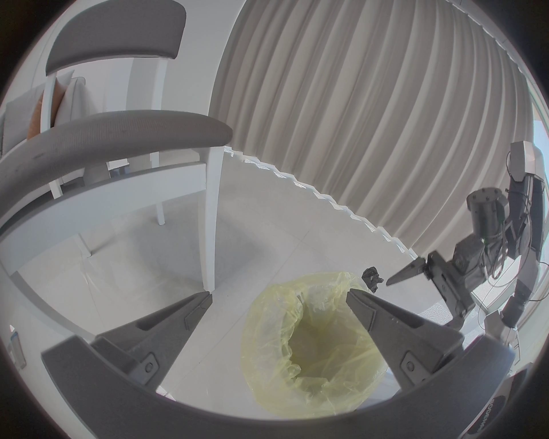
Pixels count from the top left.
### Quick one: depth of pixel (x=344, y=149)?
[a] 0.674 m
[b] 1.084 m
[b] 1.084 m

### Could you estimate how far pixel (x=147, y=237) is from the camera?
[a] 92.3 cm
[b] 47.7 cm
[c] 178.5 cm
[b] 47.7 cm

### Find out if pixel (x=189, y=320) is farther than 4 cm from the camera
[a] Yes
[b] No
[a] Yes

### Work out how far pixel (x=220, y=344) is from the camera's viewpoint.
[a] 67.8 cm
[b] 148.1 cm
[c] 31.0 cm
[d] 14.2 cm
[c] 31.0 cm

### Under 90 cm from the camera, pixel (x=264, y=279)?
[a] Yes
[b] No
[a] Yes

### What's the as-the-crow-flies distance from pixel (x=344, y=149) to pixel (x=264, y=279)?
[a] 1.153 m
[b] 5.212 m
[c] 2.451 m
[a] 1.153 m

